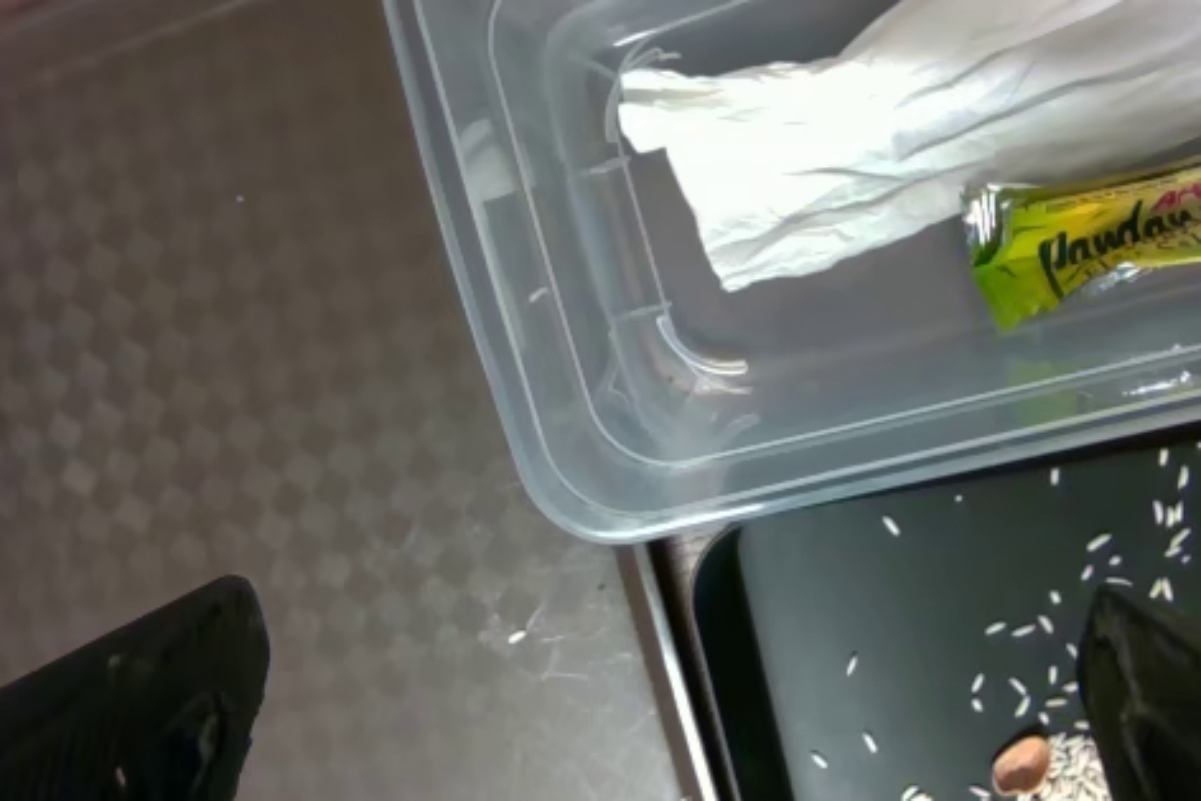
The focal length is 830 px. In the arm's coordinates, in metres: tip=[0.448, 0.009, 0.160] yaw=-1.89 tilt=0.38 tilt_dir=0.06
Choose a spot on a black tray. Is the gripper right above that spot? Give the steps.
Black tray: pixel (818, 588)
Spot straight below the gripper: (712, 510)
Gap right in the image ≈ 0.024 m
Gap up in the image ≈ -0.051 m
Image right, in the arm's axes = (cos(yaw), sin(yaw)) = (cos(-1.89), sin(-1.89)) = (-0.314, -0.949)
Image up, in the arm's axes = (-sin(yaw), cos(yaw)) = (0.949, -0.314)
Move = gap right × image right + gap up × image up = 0.024 × (-0.314, -0.949) + (-0.051) × (0.949, -0.314) = (-0.056, -0.007) m
Goal = tip + move = (0.448, 0.009) + (-0.056, -0.007) = (0.392, 0.002) m
Distance to move = √((-0.056)² + (-0.007)²) = 0.056 m
Lined up (within 0.02 m)? 0.056 ≥ 0.02, so no
